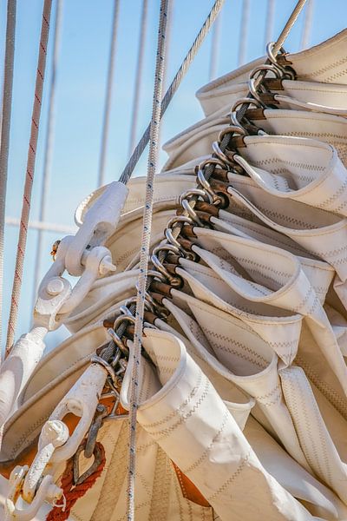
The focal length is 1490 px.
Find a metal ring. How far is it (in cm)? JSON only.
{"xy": [207, 186], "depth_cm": 230.0}
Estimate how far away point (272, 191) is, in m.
2.236
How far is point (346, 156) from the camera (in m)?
2.307
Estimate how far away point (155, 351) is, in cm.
206.7
